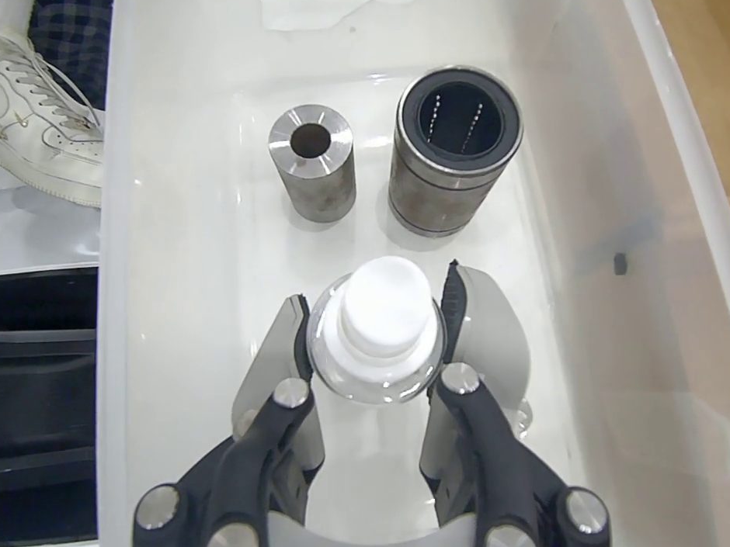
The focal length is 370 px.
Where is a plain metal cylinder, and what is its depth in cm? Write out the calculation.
Location: (312, 137)
Endpoints: (308, 104), (314, 221)
Apparent size = √((314 − 308)² + (221 − 104)²) = 117 px
True size ≈ 5.8 cm
Depth = focal length × true size ÷ apparent size = 370 × 5.8 ÷ 117 = 18.3 cm
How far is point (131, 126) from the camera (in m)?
0.13
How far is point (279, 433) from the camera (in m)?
0.08
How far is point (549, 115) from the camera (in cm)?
19.4
